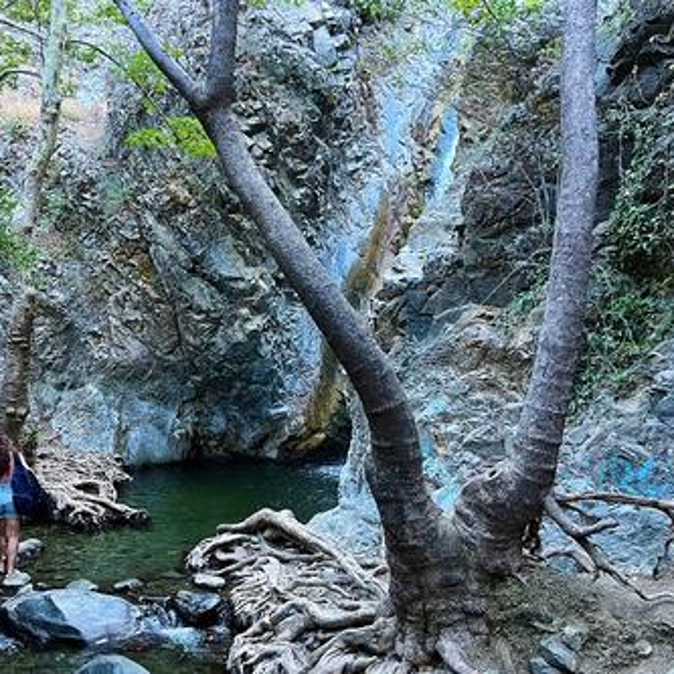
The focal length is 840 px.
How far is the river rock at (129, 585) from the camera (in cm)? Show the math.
Endpoints: (111, 588), (143, 583)
Physical size ~ 32.1 cm
Size in pixels = sqrt((143 - 111)**2 + (588 - 583)**2) = 32 px
Distance from the camera = focal length * physical size / size in pixels = 840 * 32.1 / 32 = 842.6 cm
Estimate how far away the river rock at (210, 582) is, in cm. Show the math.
Endpoints: (191, 579), (225, 582)
Physical size ~ 35.1 cm
Size in pixels = sqrt((225 - 191)**2 + (582 - 579)**2) = 34 px
Distance from the camera = focal length * physical size / size in pixels = 840 * 35.1 / 34 = 867.2 cm
